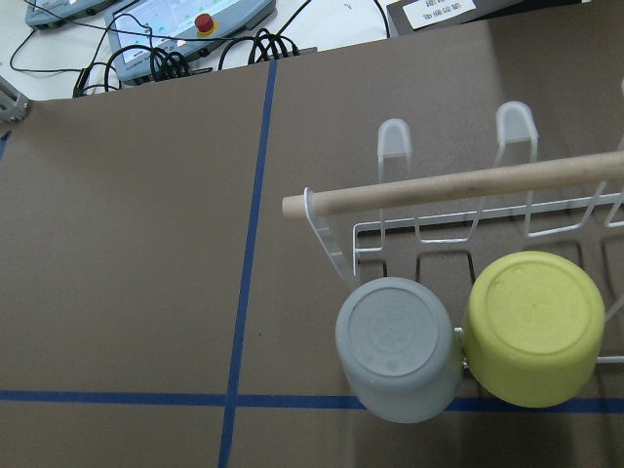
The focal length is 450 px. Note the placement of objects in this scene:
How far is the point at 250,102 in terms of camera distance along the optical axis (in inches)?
21.19

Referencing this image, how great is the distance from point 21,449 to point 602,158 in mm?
519

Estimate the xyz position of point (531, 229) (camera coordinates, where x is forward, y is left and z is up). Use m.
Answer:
(0.381, -0.185, 0.002)

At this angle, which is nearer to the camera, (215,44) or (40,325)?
(40,325)

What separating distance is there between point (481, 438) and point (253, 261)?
24.7 cm

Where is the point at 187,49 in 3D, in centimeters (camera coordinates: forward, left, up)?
(72.7, 20.3, 29.6)

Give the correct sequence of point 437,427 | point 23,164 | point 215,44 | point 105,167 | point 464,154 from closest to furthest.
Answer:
point 437,427 < point 464,154 < point 105,167 < point 23,164 < point 215,44

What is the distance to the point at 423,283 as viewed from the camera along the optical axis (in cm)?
38.3

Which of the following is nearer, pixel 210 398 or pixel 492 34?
pixel 210 398

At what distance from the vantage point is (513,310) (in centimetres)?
20.7

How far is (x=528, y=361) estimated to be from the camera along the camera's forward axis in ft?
0.654

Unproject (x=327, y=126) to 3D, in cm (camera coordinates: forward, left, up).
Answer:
(49.2, -1.5, 11.6)

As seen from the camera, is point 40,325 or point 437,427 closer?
point 437,427

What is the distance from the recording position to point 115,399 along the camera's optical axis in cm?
41.8

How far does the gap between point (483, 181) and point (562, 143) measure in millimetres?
239

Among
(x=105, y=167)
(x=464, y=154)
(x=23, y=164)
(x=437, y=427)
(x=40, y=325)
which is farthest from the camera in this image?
(x=23, y=164)

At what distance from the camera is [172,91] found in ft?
1.920

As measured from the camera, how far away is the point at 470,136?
17.22 inches

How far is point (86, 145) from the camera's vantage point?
1.919ft

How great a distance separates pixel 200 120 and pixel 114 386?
312 mm

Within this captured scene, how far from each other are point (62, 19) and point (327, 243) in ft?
3.004

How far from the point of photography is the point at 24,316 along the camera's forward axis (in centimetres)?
49.0

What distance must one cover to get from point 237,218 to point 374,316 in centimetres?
27.7
